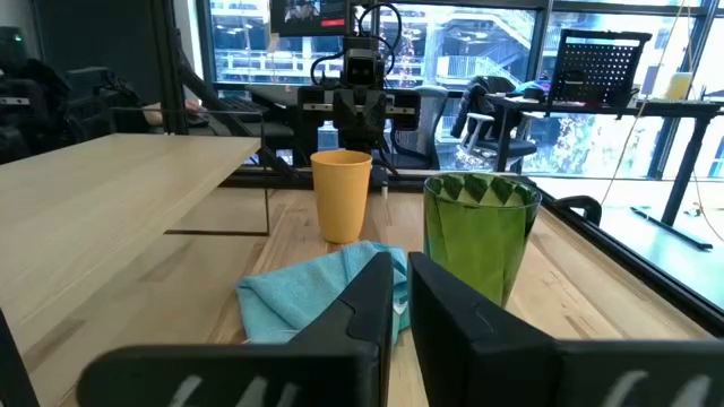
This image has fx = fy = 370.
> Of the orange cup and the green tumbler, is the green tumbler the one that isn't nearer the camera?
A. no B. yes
A. no
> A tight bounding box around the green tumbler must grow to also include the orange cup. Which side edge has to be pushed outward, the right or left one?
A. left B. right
A. left
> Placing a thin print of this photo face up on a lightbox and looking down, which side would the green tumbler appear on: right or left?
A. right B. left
A. right
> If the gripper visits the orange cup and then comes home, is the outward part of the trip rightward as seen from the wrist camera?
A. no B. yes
A. no
